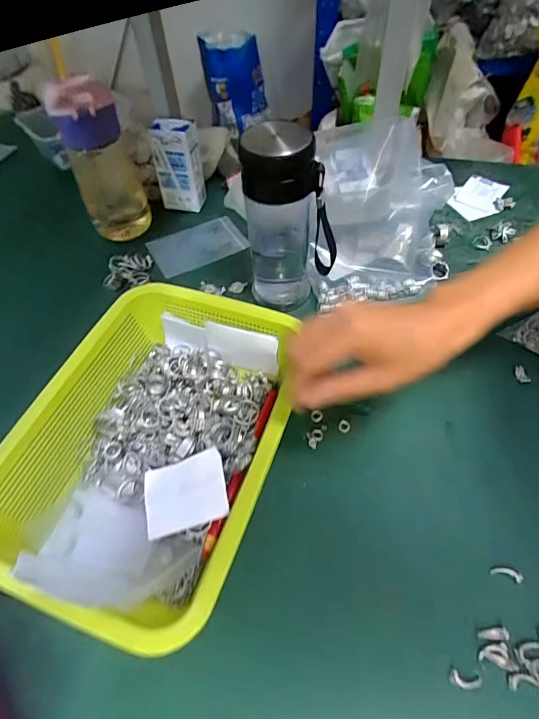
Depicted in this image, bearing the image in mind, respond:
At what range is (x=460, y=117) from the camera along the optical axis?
4.363 ft

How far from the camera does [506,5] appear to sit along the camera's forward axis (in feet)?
3.945

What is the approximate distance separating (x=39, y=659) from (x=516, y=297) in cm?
41.6

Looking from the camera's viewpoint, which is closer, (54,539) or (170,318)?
(54,539)

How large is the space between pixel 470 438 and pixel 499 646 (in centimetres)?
15.6

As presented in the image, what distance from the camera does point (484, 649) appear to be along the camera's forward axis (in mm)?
284

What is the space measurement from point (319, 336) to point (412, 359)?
6.1 centimetres

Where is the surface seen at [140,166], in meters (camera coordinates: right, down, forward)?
(-0.193, -0.289, 0.625)

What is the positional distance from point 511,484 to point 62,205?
24.99 inches

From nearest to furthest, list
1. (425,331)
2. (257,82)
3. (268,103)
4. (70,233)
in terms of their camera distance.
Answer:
(425,331) < (70,233) < (257,82) < (268,103)

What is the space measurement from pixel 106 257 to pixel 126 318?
158mm

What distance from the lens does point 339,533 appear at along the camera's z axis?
341 millimetres

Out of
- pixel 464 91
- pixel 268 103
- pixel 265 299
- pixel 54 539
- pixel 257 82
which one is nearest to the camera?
pixel 54 539

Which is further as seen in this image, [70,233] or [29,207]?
[29,207]

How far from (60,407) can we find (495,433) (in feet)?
1.282

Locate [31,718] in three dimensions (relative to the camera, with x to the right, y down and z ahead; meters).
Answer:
(-0.156, 0.235, 0.273)

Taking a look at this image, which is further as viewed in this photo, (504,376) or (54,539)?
(504,376)

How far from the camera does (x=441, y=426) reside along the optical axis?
14.80 inches

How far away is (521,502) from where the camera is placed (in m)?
0.341

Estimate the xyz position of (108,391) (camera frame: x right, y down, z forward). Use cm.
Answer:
(-15.2, 3.0, 39.4)

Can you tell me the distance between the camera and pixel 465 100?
1241 millimetres

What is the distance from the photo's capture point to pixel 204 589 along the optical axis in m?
0.262

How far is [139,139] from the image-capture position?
62.0 centimetres
